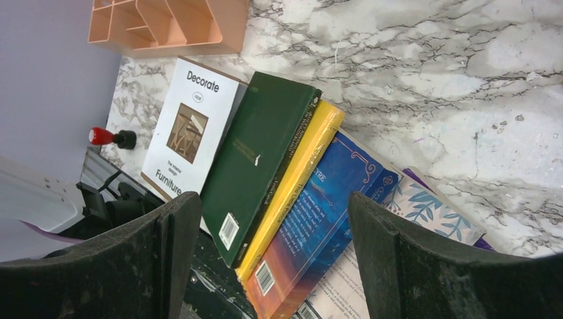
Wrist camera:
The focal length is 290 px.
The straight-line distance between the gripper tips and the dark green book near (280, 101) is 0.20 metres.
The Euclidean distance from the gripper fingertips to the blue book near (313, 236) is 0.14 metres.
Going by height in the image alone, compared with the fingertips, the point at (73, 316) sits lower.
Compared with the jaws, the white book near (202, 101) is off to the left.
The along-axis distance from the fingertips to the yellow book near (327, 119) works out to 0.13 metres.
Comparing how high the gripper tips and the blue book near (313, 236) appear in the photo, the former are higher.
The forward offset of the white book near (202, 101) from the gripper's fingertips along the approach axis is 0.27 metres.
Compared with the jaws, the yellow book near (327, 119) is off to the right.
